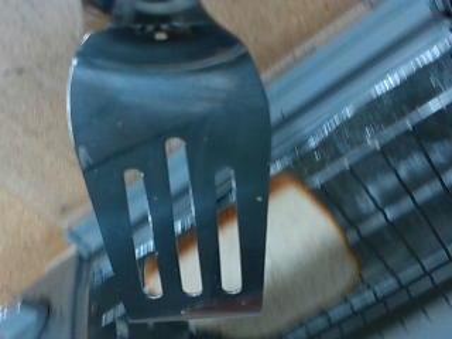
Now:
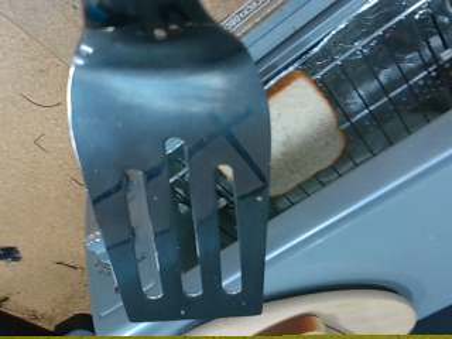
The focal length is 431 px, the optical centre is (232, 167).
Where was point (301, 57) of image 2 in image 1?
[293, 150]
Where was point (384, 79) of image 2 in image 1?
[407, 177]
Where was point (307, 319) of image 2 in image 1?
out of view
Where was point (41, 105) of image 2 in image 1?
out of view
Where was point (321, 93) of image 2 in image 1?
[320, 205]
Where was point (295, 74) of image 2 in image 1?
[283, 178]
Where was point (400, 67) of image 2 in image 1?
[427, 162]
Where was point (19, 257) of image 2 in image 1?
out of view
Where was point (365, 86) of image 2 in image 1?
[381, 185]
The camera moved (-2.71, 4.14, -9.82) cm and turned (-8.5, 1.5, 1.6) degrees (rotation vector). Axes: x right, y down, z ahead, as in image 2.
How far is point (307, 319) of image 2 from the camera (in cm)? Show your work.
Same point in image 1: out of view, so can't triangulate
Estimated depth ≈ 31.2 cm
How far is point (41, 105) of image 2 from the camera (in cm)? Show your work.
Same point in image 1: out of view, so can't triangulate
Estimated depth ≈ 46.8 cm
